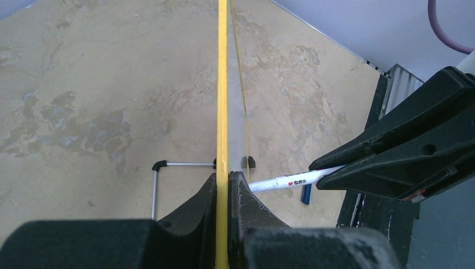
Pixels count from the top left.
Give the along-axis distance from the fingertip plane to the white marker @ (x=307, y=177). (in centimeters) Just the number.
2.4
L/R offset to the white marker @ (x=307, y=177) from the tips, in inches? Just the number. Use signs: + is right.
2.4
